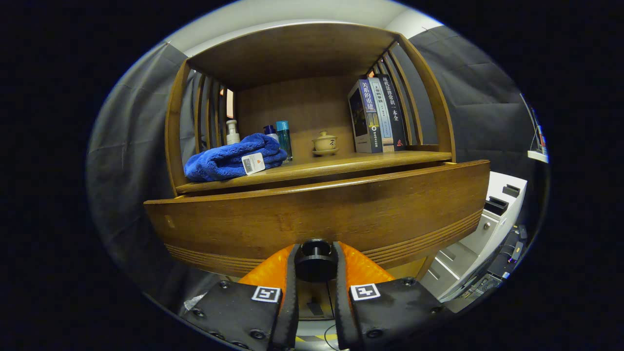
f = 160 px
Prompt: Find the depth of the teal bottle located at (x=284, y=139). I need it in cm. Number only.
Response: 48.8

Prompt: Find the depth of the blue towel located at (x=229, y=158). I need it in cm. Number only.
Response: 23.8

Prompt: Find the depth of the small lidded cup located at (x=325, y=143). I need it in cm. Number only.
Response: 49.7

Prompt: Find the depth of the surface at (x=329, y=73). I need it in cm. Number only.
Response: 50.0

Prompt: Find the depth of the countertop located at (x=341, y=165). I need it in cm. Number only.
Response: 23.9

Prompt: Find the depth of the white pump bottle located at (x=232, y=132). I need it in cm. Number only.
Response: 47.1

